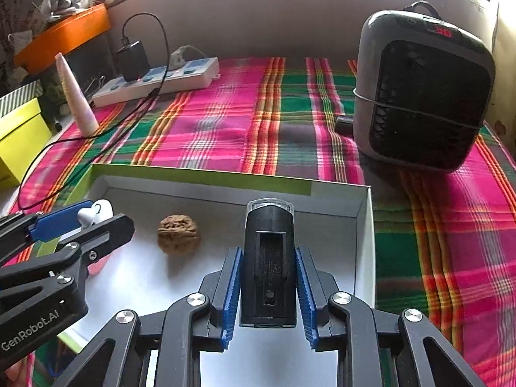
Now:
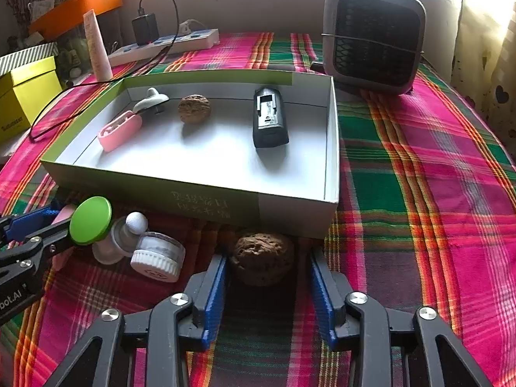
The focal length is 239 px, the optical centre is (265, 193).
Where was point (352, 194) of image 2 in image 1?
hidden
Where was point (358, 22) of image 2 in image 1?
[408, 82]
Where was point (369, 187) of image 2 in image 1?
hidden
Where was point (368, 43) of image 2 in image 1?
[419, 114]
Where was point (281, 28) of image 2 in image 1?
[291, 48]
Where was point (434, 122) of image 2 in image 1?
[482, 216]
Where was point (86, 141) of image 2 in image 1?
hidden
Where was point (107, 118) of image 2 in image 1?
hidden
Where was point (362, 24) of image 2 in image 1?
[413, 86]
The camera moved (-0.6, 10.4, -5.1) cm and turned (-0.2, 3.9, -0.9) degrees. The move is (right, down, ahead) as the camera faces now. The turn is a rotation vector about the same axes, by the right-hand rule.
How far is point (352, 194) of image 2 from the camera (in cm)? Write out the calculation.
In image 1: hidden, so can't triangulate
Depth by eye: about 15.4 cm
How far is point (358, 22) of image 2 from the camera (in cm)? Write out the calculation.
In image 1: (408, 82)
Lens distortion: too large to triangulate
Depth by eye: about 18.9 cm
